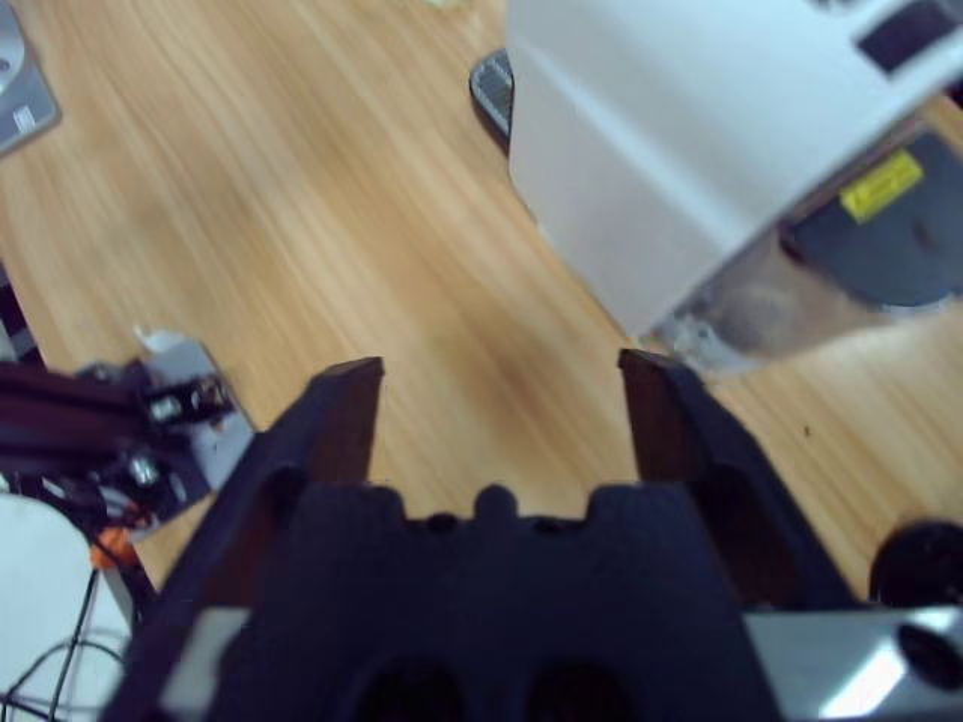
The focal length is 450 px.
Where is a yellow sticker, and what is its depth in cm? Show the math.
Position in the image: (880, 184)
Edge pixels: (869, 170), (892, 202)
Size in the image = sqrt((892 - 869)**2 + (202 - 170)**2) = 39 px
Real size ~ 1.7 cm
Distance = focal length * real size / size in the image = 450 * 1.7 / 39 = 19.6 cm
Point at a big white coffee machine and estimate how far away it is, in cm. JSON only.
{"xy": [707, 136], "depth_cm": 18.5}
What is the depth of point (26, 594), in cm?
29.6
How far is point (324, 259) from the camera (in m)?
0.352
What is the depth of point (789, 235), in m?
0.183
